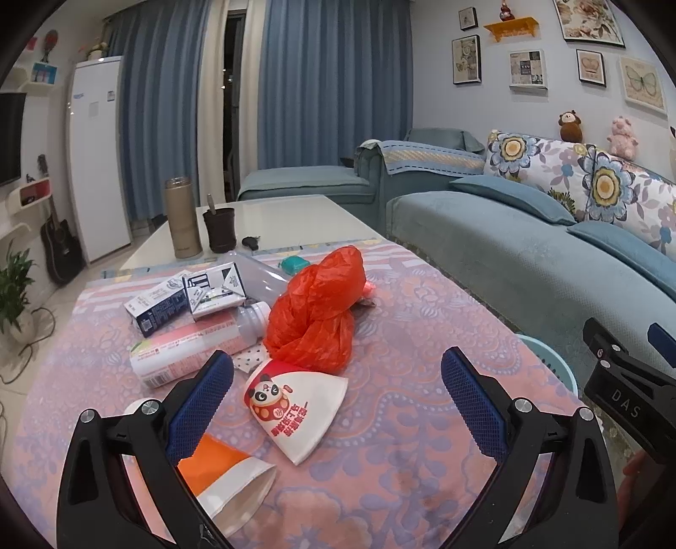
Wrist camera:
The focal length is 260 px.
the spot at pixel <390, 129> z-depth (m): 2.2
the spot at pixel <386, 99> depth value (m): 2.0
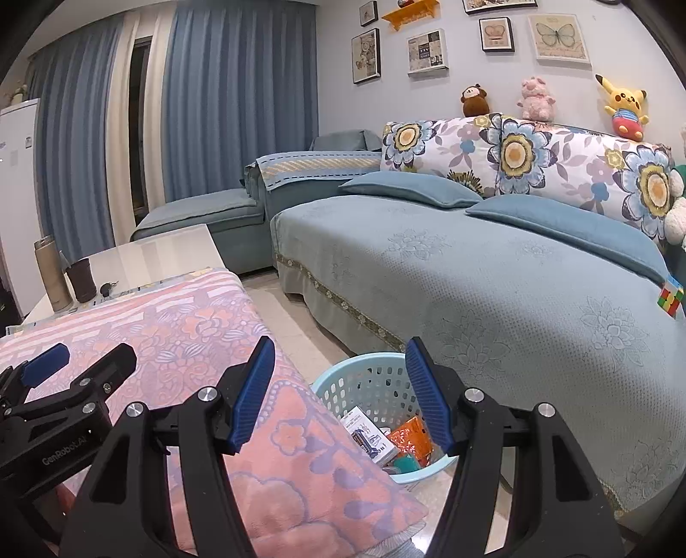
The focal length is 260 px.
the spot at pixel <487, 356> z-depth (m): 0.4
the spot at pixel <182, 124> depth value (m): 1.6
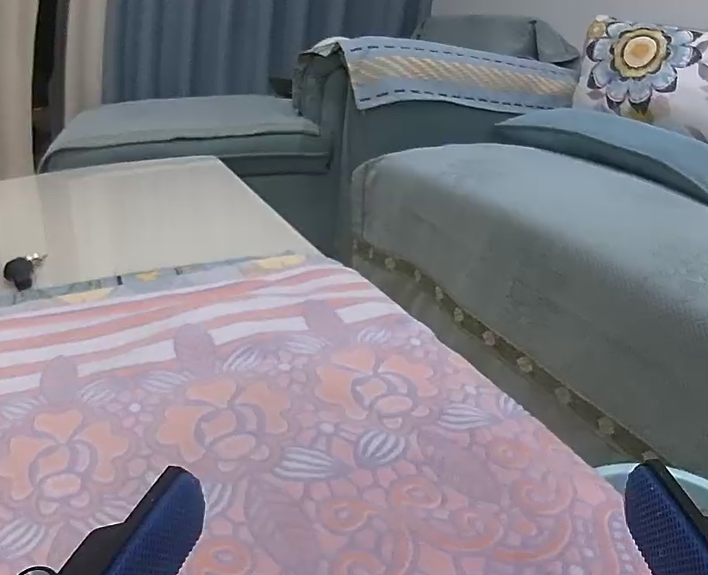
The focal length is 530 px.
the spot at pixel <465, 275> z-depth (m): 0.9
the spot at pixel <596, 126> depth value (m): 1.0
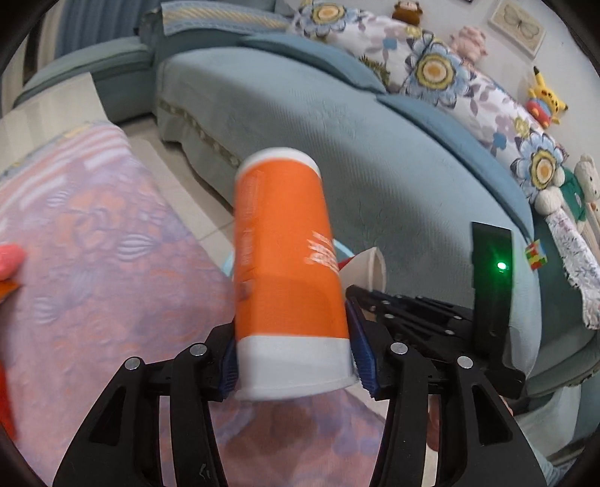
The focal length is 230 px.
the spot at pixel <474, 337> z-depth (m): 0.1
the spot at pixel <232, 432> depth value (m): 0.1
